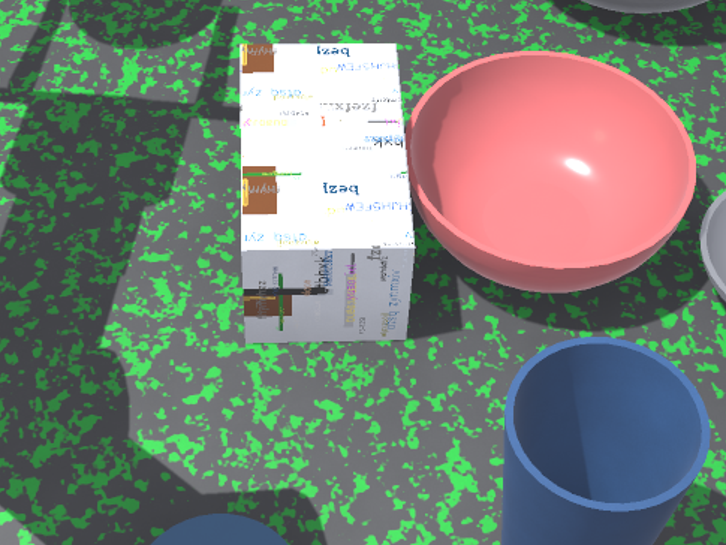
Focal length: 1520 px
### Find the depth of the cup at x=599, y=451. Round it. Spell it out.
Twenty-three inches.

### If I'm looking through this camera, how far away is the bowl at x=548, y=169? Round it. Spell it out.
Twenty-nine inches.

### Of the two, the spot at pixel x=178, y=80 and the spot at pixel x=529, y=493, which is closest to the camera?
The spot at pixel x=529, y=493.

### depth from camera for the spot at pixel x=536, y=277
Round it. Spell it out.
Twenty-six inches.

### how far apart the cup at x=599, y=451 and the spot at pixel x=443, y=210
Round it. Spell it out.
Seven inches.

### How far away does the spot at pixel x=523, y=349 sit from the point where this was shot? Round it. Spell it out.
Twenty-seven inches.

